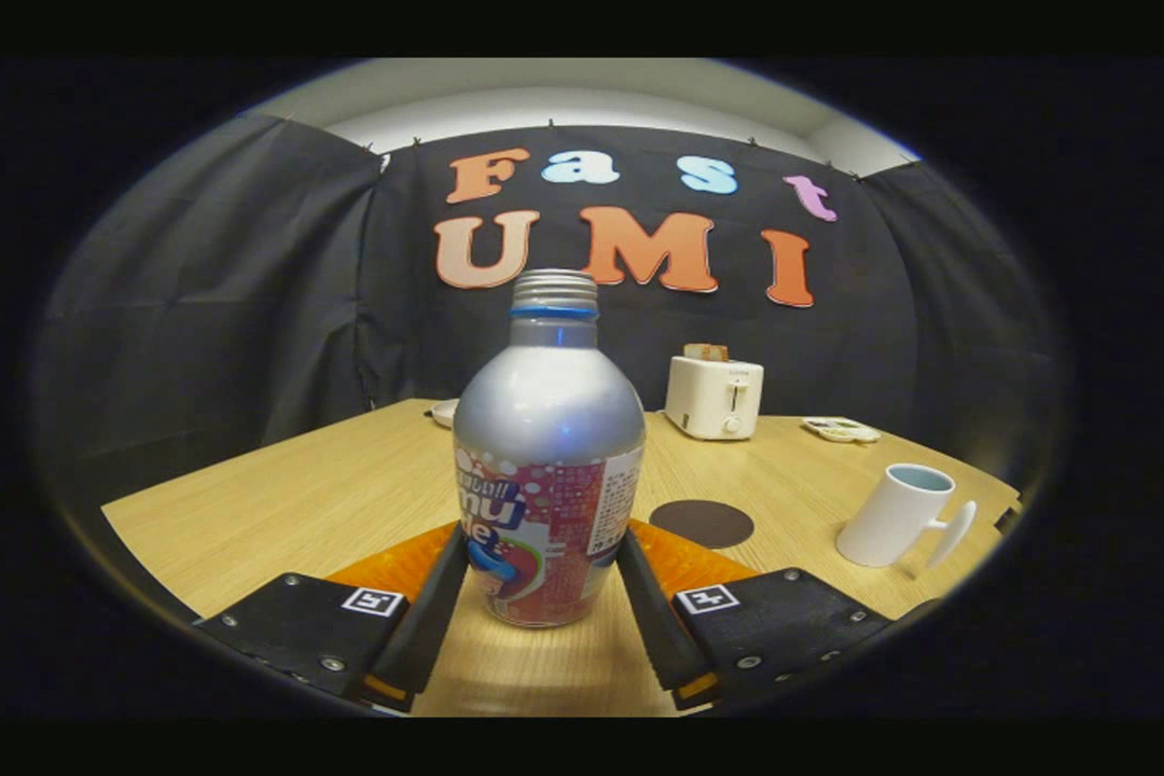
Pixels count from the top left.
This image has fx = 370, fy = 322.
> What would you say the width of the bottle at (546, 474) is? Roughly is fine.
6 cm
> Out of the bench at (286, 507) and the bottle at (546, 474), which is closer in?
the bottle
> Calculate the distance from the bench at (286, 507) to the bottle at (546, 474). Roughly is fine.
27 cm
